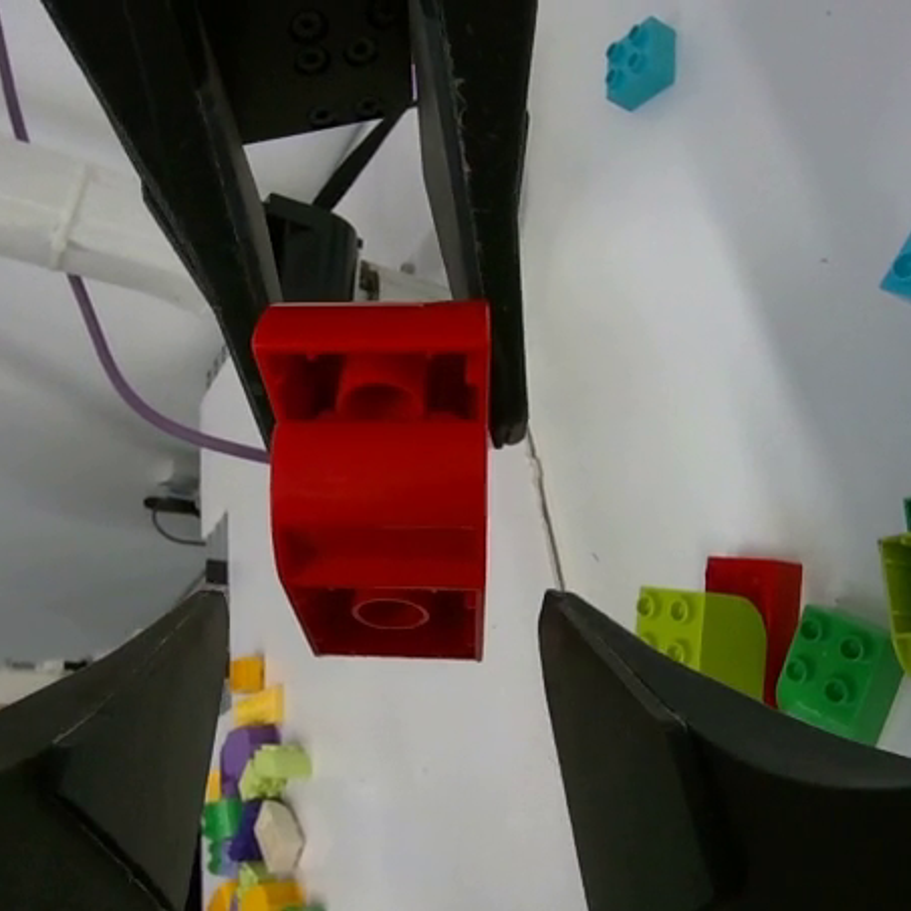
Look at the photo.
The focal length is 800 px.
### In the direction the gripper is pointing, how far off is the green lego at column 841, row 674? In mm, please. Leave out the unit.
50

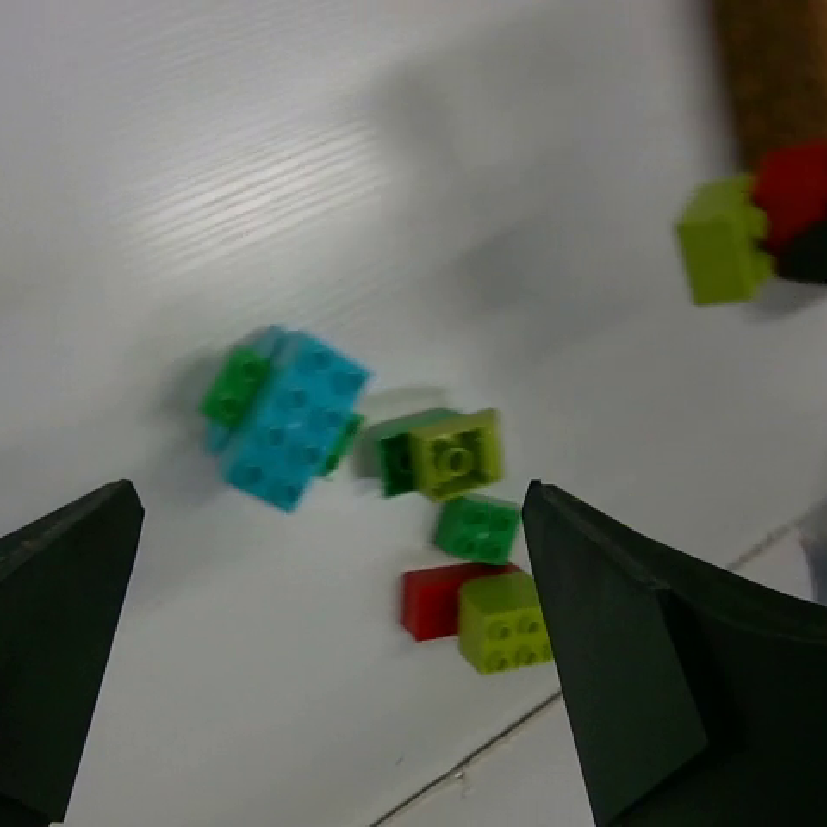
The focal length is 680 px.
### In the direction the gripper is pointing, how far off is the red lego at column 431, row 590? In mm, please. Leave out the unit.
71

